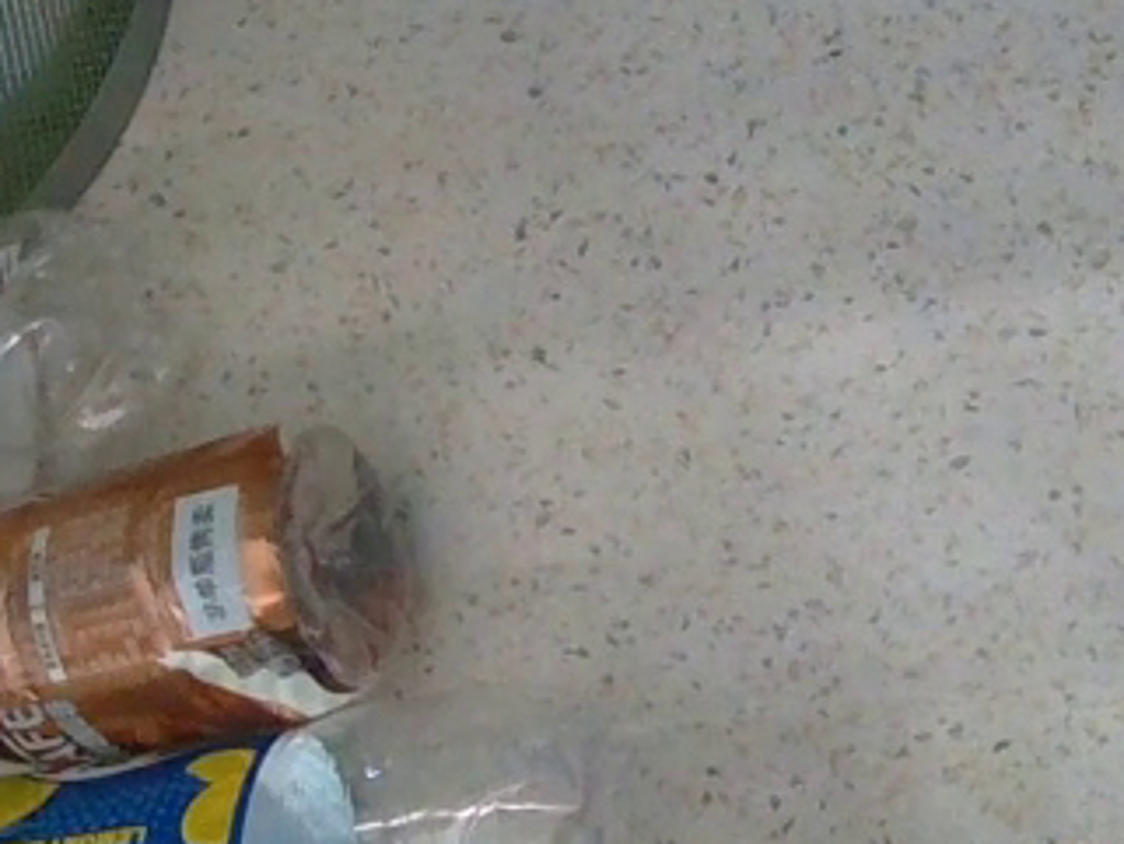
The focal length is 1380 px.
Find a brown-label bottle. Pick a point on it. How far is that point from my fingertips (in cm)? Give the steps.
Where the fingertips would meet: at (631, 761), depth: about 9.3 cm
Brown-label bottle: at (197, 597), depth: about 25.7 cm
Ahead = object depth - fingertip depth = 25.7 - 9.3 = 16.4 cm
Right of the fingertips: about -7.9 cm
Down from the fingertips: about 3.0 cm
Straight-line distance = sqrt(ahead^2 + right^2 + down^2) = sqrt(16.4^2 + (-7.9)^2 + 3.0^2) = 18.4 cm
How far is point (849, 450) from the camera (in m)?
0.31
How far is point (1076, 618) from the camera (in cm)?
28.7
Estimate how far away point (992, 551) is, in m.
0.29
